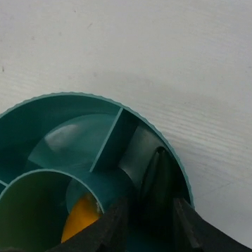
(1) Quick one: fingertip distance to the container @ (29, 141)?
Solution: 12.5 centimeters
